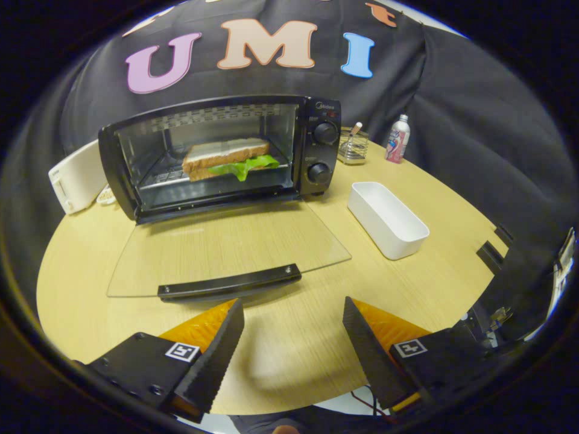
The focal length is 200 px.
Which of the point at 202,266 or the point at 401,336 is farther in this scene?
the point at 202,266

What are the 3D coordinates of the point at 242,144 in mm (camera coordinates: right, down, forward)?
(-68, -119, 261)

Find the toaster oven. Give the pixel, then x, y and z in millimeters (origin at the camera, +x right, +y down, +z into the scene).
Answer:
(218,154), at (-94, -96, 238)

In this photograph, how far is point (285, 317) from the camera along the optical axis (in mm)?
182

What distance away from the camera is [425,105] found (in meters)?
0.665

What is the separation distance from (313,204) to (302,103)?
188mm

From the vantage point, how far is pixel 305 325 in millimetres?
176

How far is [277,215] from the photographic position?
30.4cm

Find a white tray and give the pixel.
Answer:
(387, 220)

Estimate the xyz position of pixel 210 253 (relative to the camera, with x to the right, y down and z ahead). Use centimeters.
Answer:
(-10.3, 5.4, 23.9)

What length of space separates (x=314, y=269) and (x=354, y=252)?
6.5 cm

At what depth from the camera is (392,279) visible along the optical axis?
0.220m

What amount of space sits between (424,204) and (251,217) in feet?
1.216

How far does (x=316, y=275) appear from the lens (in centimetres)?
22.4

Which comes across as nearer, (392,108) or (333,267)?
(333,267)

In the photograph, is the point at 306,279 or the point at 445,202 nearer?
the point at 306,279

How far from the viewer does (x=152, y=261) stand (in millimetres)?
220

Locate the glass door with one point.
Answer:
(224, 250)

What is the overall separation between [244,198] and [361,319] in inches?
9.63

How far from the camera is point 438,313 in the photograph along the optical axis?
0.174 metres
